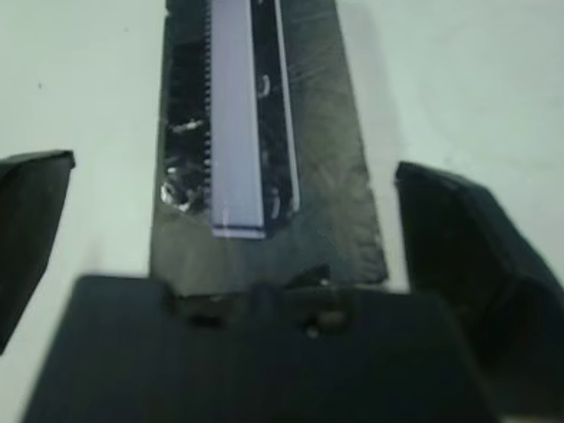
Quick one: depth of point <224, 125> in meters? About 0.107 m
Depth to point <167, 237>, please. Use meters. About 0.097 m
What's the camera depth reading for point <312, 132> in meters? About 0.103 m
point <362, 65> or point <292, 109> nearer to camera Point <292, 109>
